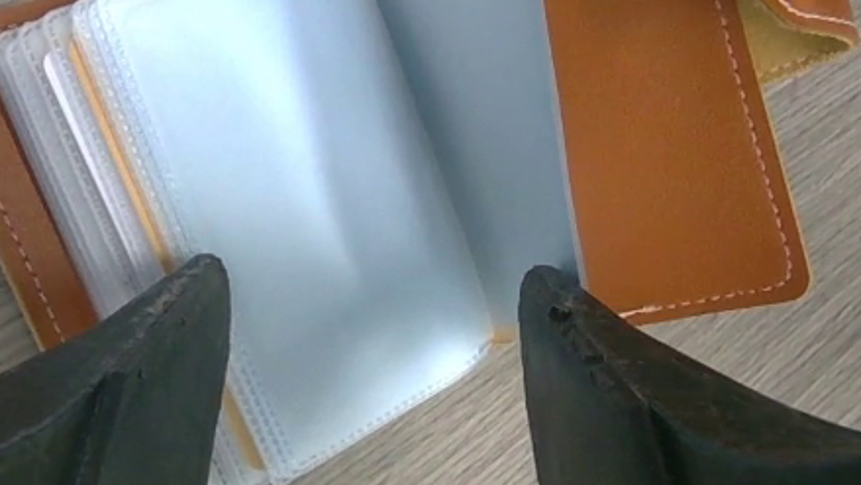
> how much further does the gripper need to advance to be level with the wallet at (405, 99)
That'd be 3.5 cm.
